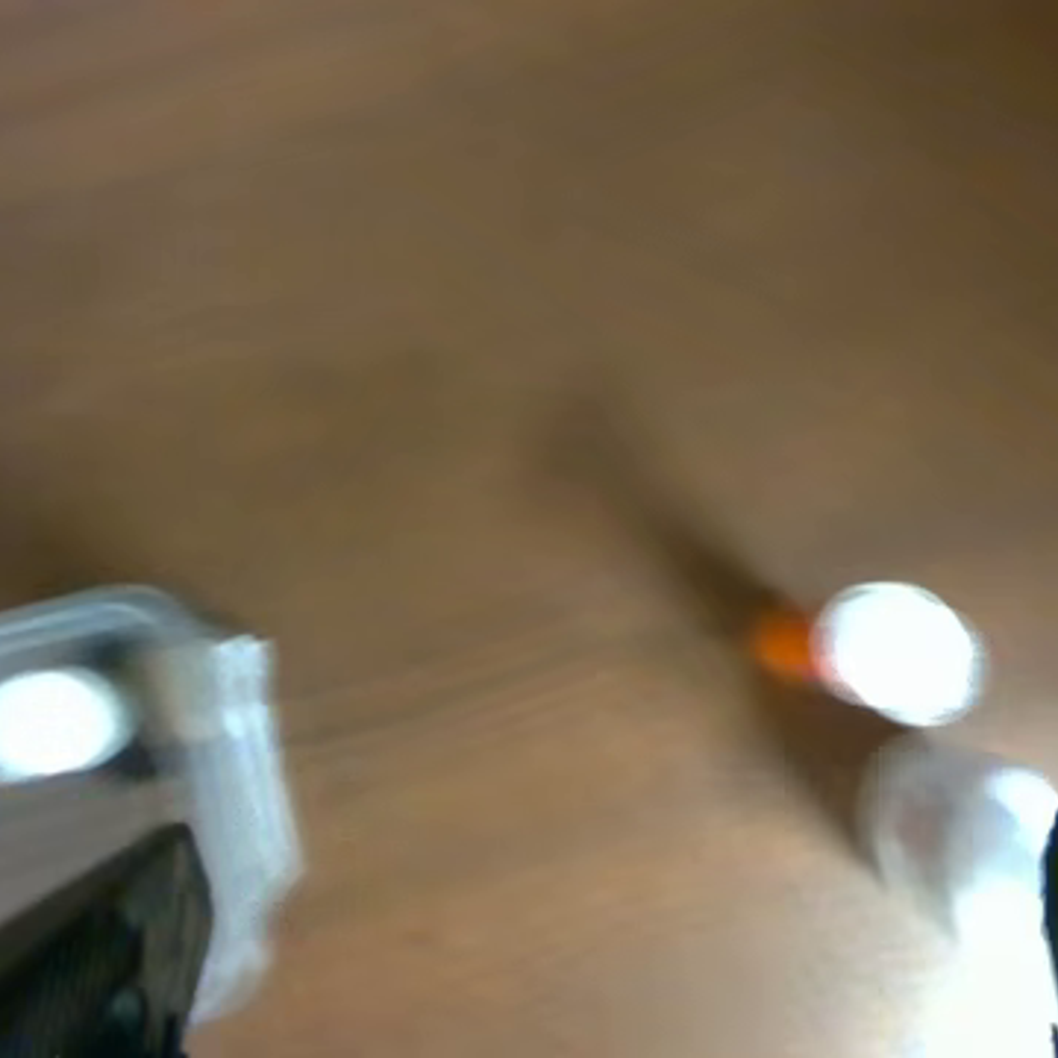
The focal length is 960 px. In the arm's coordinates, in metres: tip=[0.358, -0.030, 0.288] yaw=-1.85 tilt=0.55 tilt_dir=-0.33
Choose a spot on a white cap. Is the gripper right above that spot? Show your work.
White cap: at (894, 645)
Going straight down, the gripper lands at: (565, 699)
Error right in the image ~ 0.090 m
Error up in the image ~ 0.023 m
Image right, in the arm's axes = (cos(yaw), sin(yaw)) = (cos(-1.85), sin(-1.85)) = (-0.276, -0.961)
Image up, in the arm's axes = (-sin(yaw), cos(yaw)) = (0.961, -0.276)
Move = error right * image right + error up * image up = 0.090 * (-0.276, -0.961) + 0.023 * (0.961, -0.276) = (-0.003, -0.093) m
New position = tip + move = (0.358, -0.030) + (-0.003, -0.093) = (0.355, -0.123) m
Distance to move = sqrt((-0.003)**2 + (-0.093)**2) = 0.093 m
Lined up (within 0.02 m)? 0.093 >= 0.02, so no
